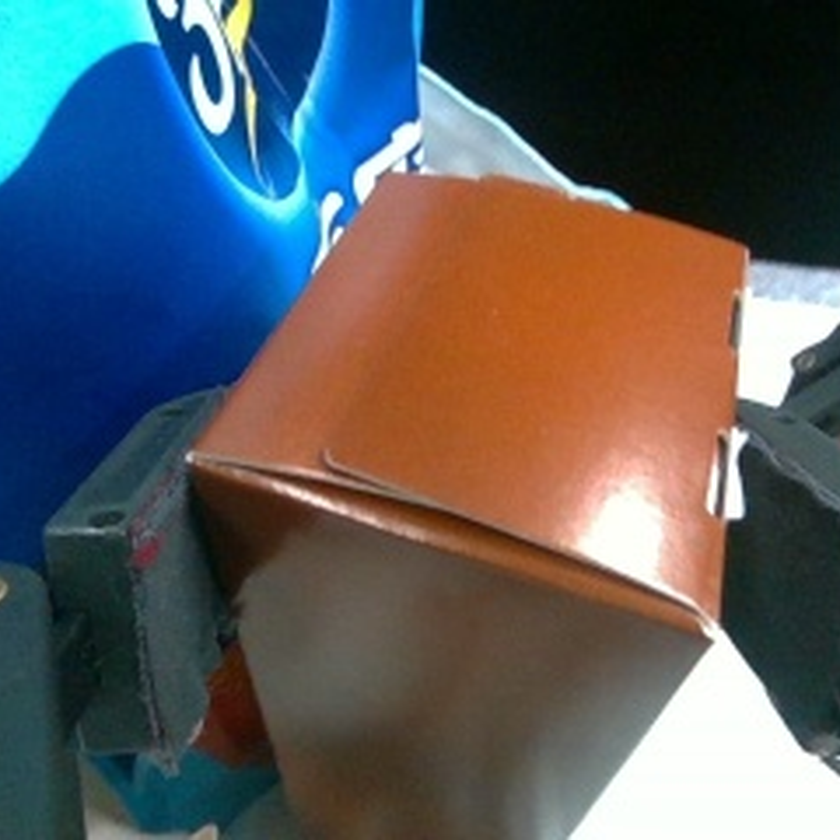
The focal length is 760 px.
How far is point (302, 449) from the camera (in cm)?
7.3
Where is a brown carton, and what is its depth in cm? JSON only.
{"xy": [453, 456], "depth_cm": 7.2}
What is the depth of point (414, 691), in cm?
8.7
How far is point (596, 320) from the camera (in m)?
0.086
